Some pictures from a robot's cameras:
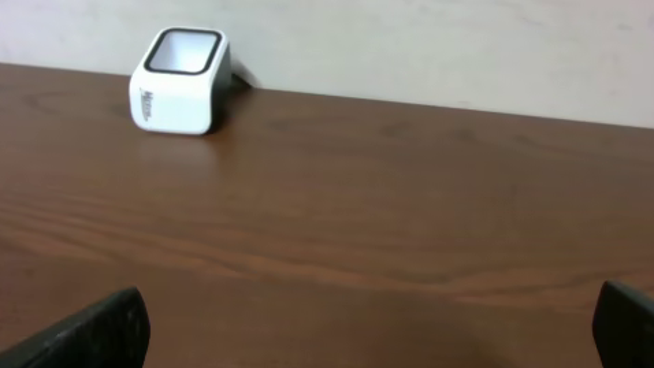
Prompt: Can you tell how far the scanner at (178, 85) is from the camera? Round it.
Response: 47 centimeters.

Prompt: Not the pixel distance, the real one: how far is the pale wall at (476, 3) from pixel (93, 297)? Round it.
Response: 49 centimeters.

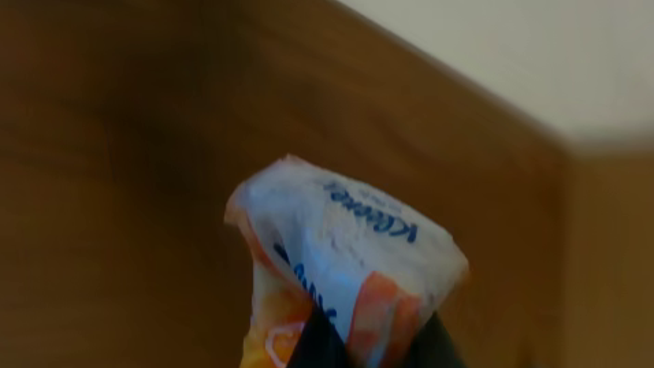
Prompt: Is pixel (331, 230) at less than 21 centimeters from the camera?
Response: Yes.

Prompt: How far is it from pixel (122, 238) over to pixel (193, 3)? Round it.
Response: 14 centimeters.

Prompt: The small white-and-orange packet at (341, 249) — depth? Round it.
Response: 8 centimeters.

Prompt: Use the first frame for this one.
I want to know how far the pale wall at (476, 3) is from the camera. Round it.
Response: 51 centimeters.

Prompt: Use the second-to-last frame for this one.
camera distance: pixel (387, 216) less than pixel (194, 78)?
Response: Yes.

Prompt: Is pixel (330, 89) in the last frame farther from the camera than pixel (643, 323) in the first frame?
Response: Yes.

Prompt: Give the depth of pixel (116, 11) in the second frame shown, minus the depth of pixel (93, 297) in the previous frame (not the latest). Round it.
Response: -7 centimeters.

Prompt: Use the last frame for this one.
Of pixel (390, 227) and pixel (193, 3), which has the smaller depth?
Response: Pixel (390, 227).

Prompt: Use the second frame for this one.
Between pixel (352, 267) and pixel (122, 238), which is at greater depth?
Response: Pixel (122, 238).

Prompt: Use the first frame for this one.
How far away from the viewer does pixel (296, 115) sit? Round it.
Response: 54 centimeters.

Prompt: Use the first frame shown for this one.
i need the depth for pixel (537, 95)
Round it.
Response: 56 centimeters.

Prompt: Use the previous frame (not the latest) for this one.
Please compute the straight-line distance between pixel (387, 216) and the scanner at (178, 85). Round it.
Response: 26 centimeters.

